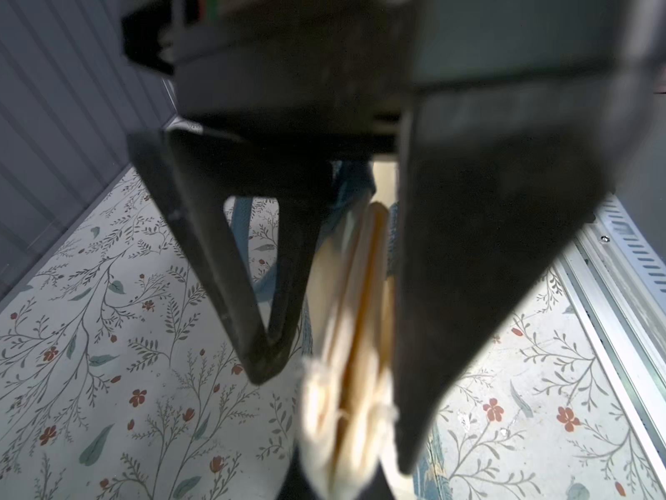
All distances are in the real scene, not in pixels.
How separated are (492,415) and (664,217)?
39.5cm

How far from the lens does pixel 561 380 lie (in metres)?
0.276

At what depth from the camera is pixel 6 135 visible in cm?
39.2

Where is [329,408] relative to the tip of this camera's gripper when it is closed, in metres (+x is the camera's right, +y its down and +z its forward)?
(-0.001, -0.016, -0.031)

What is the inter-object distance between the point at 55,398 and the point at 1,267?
0.236 metres

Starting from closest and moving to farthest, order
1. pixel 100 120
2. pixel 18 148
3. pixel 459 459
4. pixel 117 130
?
1. pixel 459 459
2. pixel 18 148
3. pixel 100 120
4. pixel 117 130

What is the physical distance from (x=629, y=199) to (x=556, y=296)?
23.5cm

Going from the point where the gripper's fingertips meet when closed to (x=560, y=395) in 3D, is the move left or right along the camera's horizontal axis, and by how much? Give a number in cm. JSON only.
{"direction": "right", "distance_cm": 21.8}

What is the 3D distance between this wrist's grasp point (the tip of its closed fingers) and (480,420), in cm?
23.4

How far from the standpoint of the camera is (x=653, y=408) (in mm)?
257

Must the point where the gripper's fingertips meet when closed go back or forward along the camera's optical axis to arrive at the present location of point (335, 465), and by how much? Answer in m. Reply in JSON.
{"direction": "back", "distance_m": 0.034}

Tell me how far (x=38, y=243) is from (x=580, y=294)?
0.761m

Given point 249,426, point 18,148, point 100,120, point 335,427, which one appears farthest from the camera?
point 100,120

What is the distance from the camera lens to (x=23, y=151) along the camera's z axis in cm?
41.1

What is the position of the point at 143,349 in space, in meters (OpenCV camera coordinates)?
(-0.216, 0.106, 0.321)

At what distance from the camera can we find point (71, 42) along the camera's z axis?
1.546 feet

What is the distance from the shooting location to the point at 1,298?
382mm

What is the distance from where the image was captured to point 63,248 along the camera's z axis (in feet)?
1.401

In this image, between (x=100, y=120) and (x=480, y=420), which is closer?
(x=480, y=420)

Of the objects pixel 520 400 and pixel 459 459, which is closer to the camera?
pixel 459 459

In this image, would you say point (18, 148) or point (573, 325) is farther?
point (18, 148)

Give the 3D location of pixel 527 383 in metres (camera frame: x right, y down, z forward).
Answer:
(0.191, 0.123, 0.276)

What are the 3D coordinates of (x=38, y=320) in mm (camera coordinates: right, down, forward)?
(-369, 83, 352)

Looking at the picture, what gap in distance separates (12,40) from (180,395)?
0.520 meters

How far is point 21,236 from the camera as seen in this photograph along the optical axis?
1.358 feet

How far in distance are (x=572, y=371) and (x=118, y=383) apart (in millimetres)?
469

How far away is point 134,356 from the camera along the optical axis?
0.317 metres
